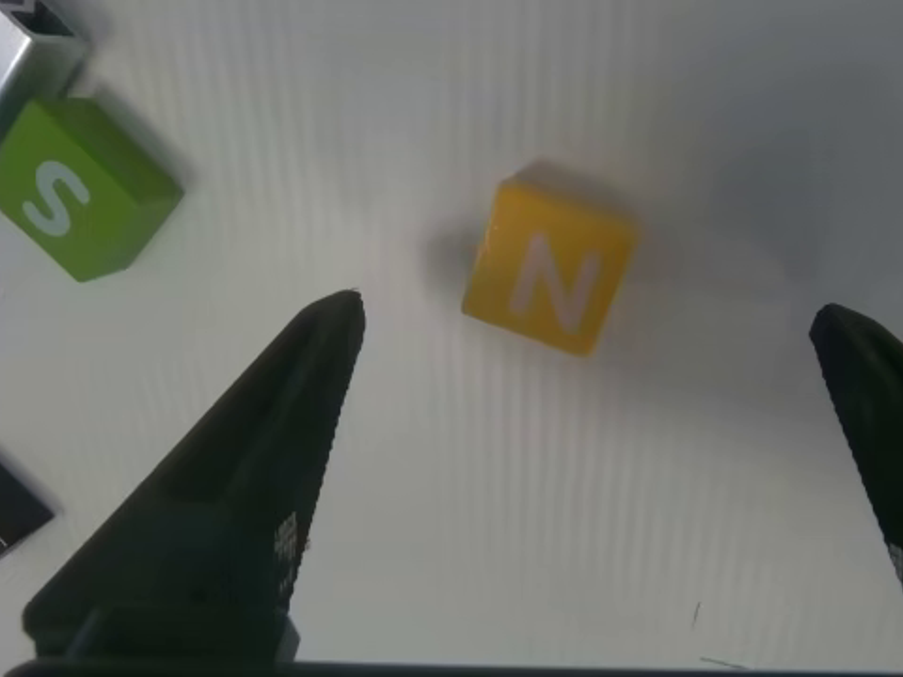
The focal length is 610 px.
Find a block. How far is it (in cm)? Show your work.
Position in the image: (78, 185)
Edge pixels: (31, 236), (124, 134)
Size in the image = sqrt((124 - 31)**2 + (236 - 134)**2) = 138 px
Physical size ~ 3.1 cm
Distance from the camera = focal length * physical size / size in the image = 610 * 3.1 / 138 = 13.7 cm
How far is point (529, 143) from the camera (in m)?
0.131
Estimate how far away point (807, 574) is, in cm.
15.8
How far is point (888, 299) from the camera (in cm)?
13.1
